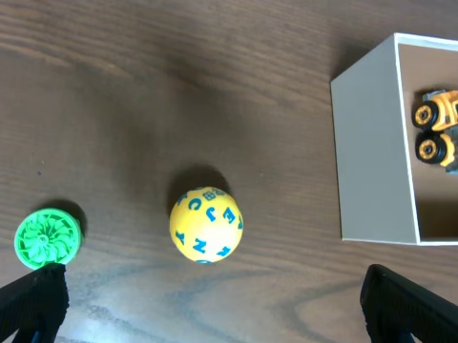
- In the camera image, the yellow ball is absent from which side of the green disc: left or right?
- Left.
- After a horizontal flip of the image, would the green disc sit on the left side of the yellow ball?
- No.
